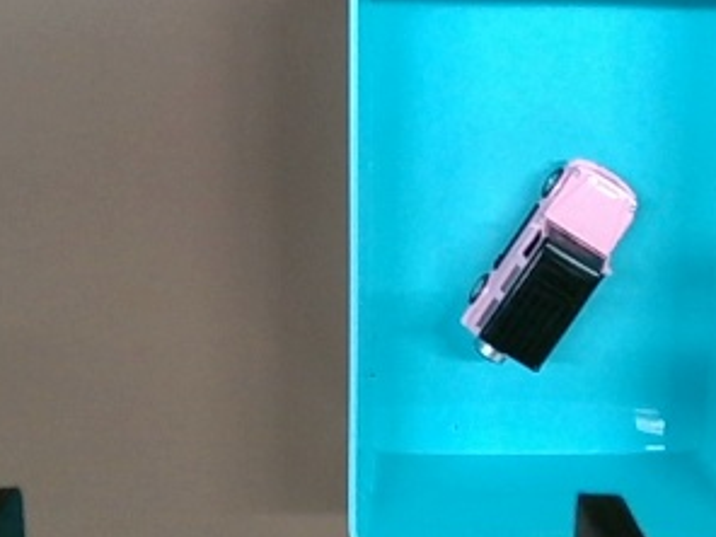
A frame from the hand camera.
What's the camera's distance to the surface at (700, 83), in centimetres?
56.3 centimetres
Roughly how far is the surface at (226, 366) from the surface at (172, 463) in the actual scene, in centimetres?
7.6 centimetres
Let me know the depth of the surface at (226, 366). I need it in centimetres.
61.2 centimetres
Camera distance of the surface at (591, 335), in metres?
0.605 metres
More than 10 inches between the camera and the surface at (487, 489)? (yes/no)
yes
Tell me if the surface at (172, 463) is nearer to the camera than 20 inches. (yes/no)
no
